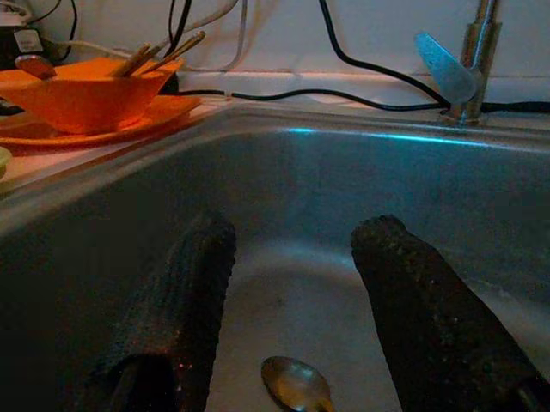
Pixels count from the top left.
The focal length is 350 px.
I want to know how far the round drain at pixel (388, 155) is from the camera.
Round drain not found.
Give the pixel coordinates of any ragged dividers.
Not in frame.
